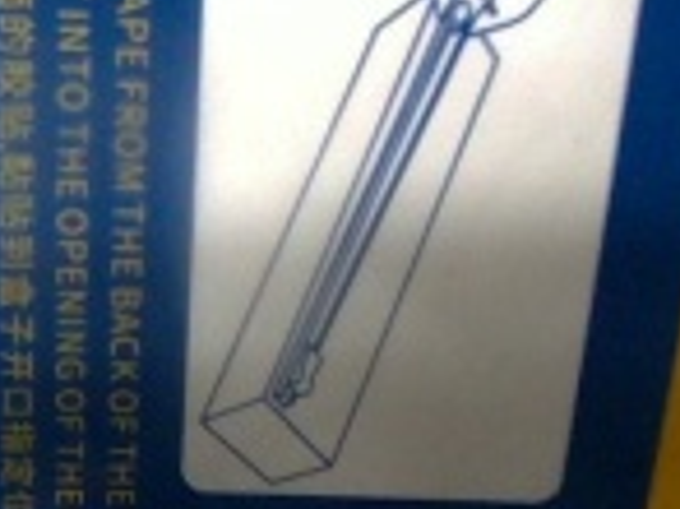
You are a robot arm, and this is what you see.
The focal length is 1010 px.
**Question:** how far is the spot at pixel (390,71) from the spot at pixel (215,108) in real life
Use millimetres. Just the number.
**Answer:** 11

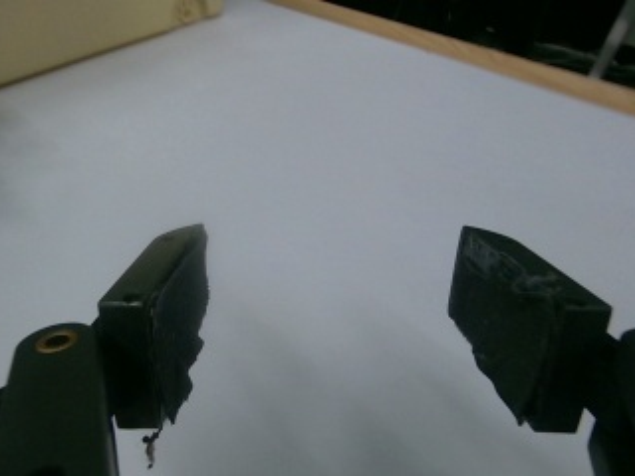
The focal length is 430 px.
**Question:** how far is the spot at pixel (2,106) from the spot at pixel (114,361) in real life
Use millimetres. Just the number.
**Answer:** 358

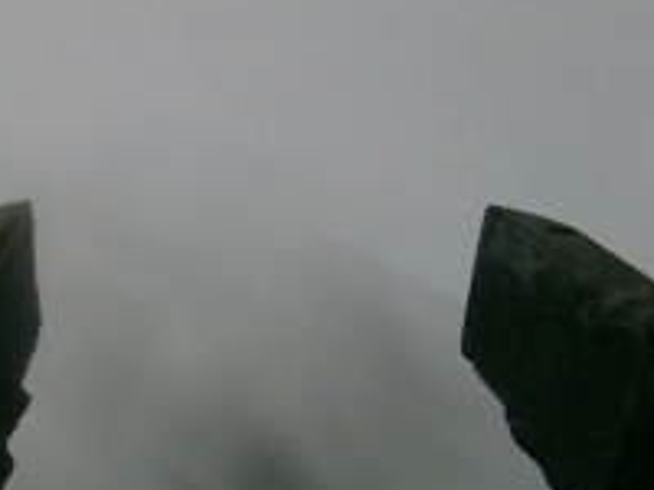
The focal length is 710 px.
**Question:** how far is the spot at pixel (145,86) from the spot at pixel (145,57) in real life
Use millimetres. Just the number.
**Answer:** 11

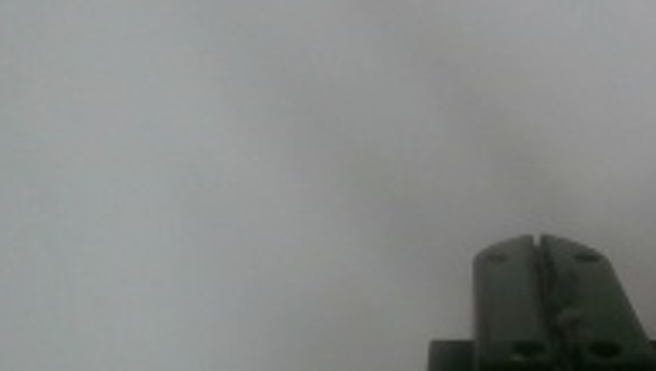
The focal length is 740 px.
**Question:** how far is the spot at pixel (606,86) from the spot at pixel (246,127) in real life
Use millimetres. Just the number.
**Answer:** 79

